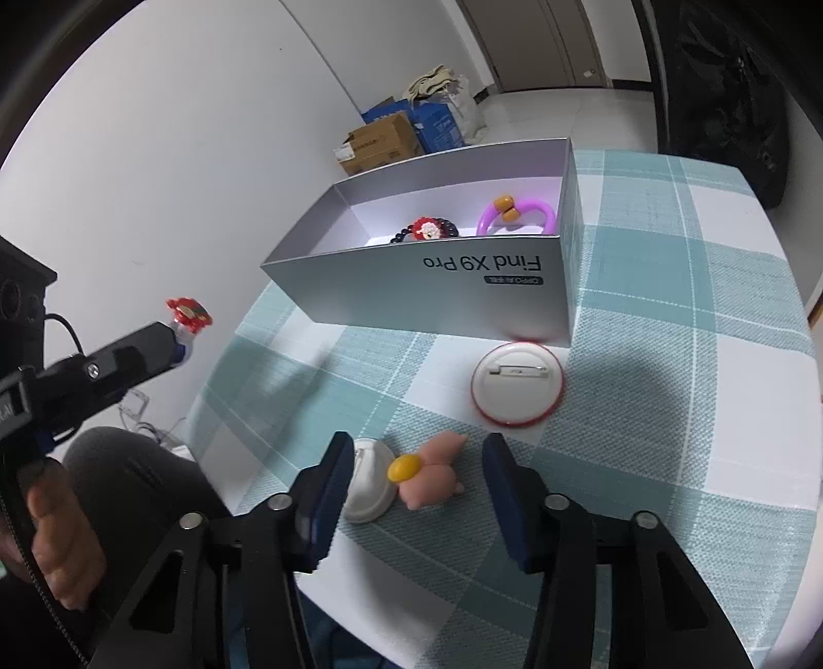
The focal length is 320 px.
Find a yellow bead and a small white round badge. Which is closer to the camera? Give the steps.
Yellow bead: pixel (405, 468), depth: about 10.7 cm
Small white round badge: pixel (368, 487), depth: about 13.4 cm
Depths: 10.7 < 13.4
Closer to the camera: yellow bead
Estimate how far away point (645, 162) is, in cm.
17.6
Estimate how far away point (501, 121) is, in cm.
133.7
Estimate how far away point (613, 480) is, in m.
0.095
